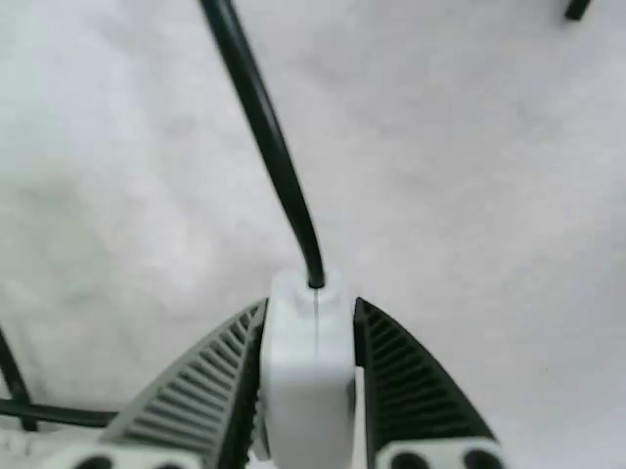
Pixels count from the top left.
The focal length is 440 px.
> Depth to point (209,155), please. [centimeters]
12.0 cm
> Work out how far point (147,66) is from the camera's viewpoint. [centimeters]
11.1 cm
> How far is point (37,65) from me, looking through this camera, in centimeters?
11.1 cm
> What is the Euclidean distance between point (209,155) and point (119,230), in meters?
0.037 m
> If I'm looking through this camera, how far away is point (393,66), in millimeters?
109 mm
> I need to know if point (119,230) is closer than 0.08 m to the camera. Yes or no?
no
